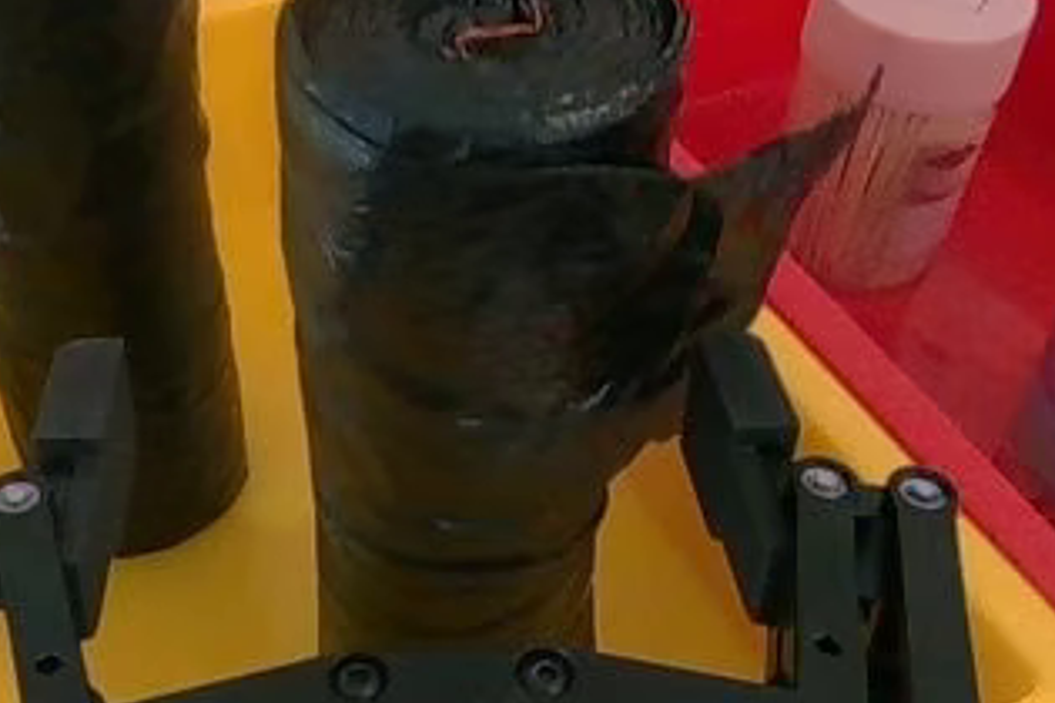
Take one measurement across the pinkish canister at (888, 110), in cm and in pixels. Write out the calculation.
Physical span ~ 4.7 cm
Edge pixels: (794, 82), (986, 140)
Span in pixels = sqrt((986 - 794)**2 + (140 - 82)**2) = 201 px
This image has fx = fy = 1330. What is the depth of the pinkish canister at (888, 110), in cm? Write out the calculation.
Distance = focal length * physical span / span in pixels = 1330 * 4.7 / 201 = 31.1 cm
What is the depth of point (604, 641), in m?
0.27
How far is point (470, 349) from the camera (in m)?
0.15
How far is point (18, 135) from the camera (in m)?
0.20
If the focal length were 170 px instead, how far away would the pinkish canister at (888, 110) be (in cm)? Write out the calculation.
Distance = focal length * physical span / span in pixels = 170 * 4.7 / 201 = 4.0 cm
